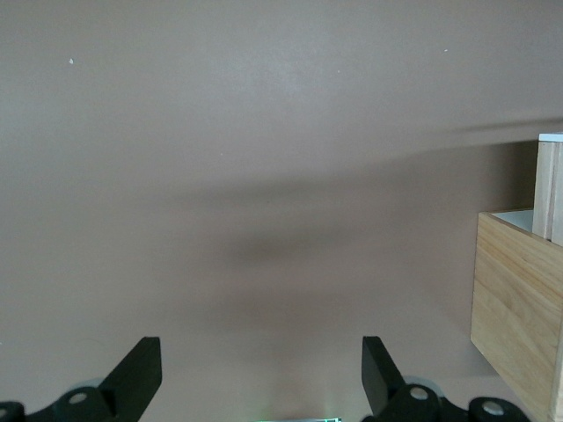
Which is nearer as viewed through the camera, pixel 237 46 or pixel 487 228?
pixel 237 46

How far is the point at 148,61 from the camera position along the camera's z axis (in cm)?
51.1

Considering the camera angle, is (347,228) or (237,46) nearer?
(237,46)

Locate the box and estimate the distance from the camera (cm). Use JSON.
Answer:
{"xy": [515, 334], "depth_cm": 51.5}

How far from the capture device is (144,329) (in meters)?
0.642

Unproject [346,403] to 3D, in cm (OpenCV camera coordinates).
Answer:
(12.6, 38.4, 68.9)

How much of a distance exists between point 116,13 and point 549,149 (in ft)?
2.036

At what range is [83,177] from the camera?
0.561m

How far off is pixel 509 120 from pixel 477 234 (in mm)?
193

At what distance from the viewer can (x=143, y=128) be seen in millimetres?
539

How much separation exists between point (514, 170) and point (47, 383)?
95.6 cm

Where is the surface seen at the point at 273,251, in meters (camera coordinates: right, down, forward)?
(-0.019, 0.063, 0.598)

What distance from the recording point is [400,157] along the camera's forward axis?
0.551 metres

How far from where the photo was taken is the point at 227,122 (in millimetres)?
536

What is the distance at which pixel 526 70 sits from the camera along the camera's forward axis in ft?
1.682

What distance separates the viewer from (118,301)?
626mm

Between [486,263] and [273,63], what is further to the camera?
[486,263]

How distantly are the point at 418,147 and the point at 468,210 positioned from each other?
0.472 feet
